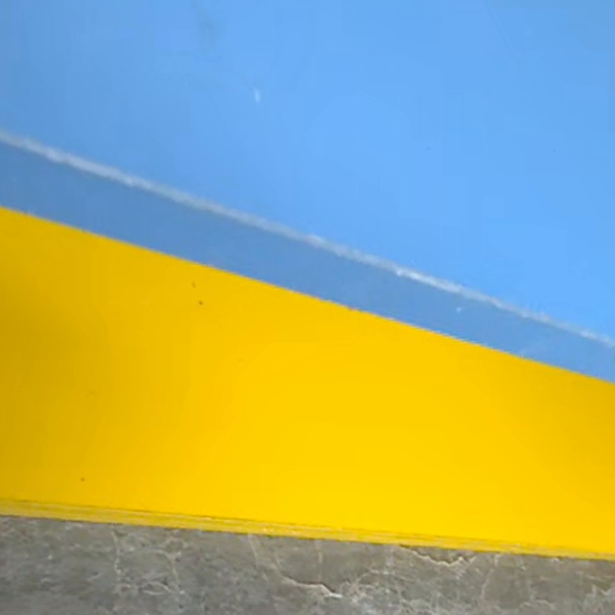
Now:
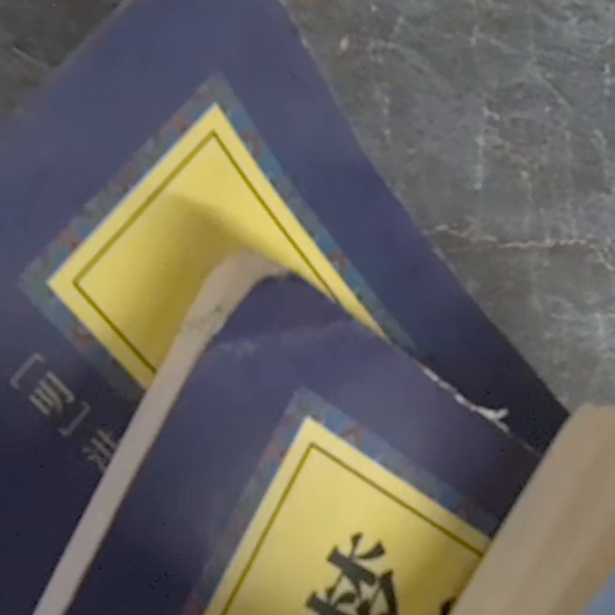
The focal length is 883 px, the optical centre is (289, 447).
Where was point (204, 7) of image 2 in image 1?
out of view
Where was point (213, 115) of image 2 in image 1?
out of view
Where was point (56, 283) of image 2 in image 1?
out of view
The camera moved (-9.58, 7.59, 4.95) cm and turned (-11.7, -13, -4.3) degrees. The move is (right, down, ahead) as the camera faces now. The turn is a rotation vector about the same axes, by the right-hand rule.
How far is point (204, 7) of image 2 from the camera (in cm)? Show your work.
Same point in image 1: out of view, so can't triangulate
Depth ≈ 10.6 cm
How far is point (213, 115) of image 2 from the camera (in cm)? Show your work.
Same point in image 1: out of view, so can't triangulate
Depth ≈ 10.9 cm
